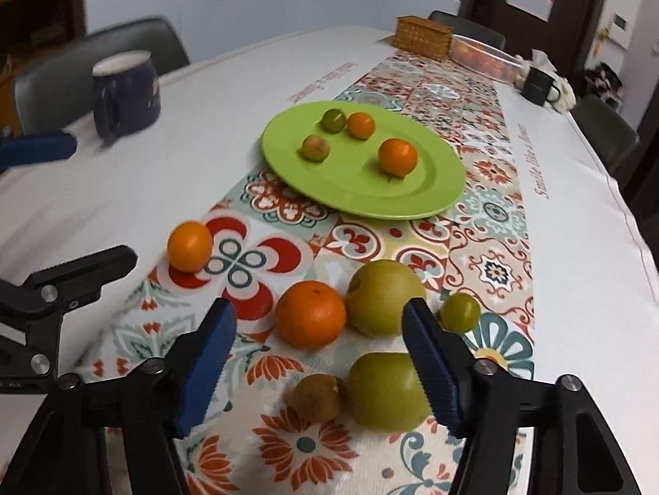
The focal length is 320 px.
Q1. Going sideways from the left border of the picture to the orange seen at (310, 309), would the path cross the dark blue mug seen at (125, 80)'s horizontal position?
A1. yes

Q2. Suppose the orange seen at (310, 309) is to be moved into the dark blue mug's column of the photo. Is the needed shift toward the right?
A2. no

Q3. Suppose a laser rangefinder on the camera measures both. Which reflection returns sooner, the orange seen at (310, 309) or the dark blue mug?
A3. the orange

Q4. Would the dark blue mug have a smaller row number than the orange seen at (310, 309) in an image array where row 0 is the top?
A4. yes

Q5. If you moved straight from the lens to each object at the same pace, which trip, to the orange seen at (310, 309) or the dark blue mug, would be quicker?
A5. the orange

